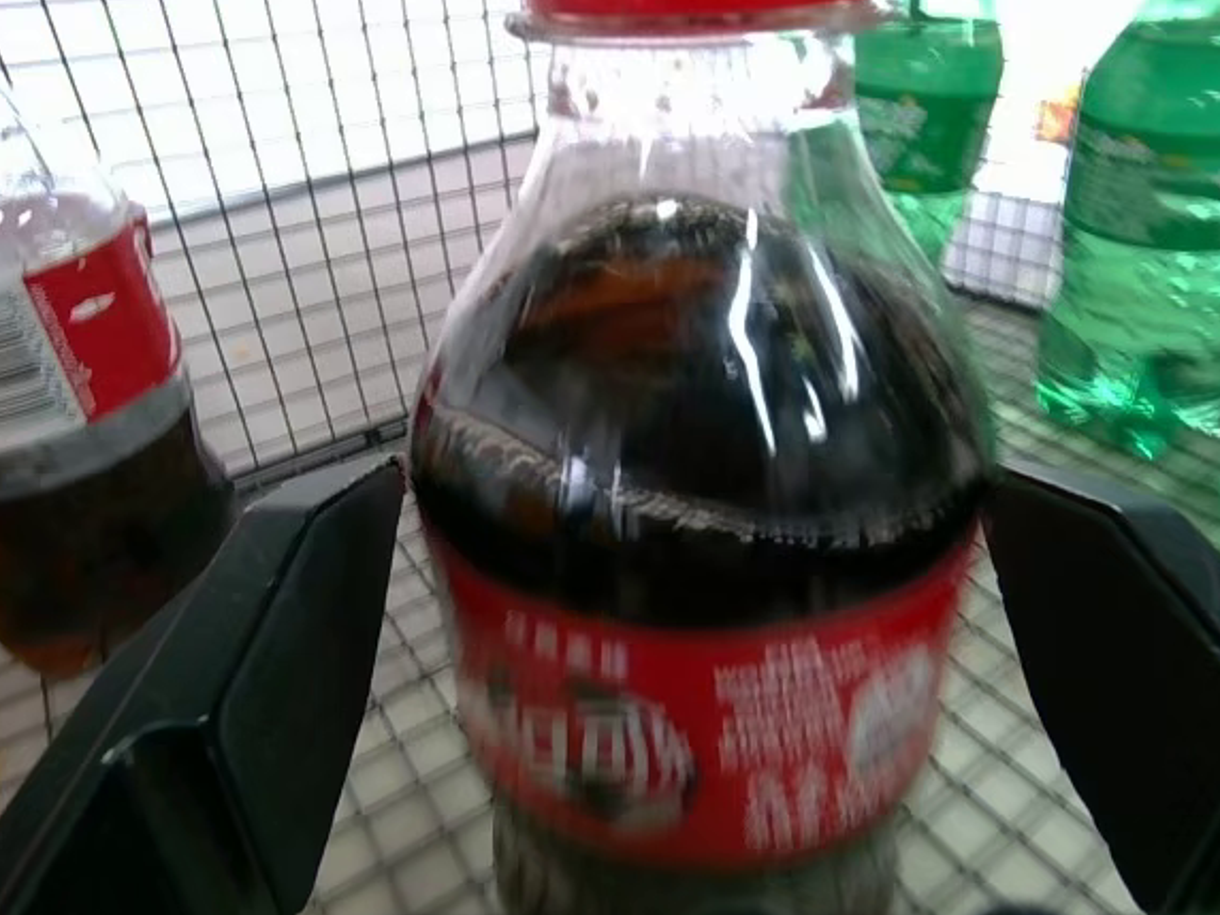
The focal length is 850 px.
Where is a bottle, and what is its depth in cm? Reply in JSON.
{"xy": [707, 547], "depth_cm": 6.9}
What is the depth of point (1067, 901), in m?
0.147
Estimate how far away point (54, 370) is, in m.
0.168
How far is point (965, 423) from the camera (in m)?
0.084
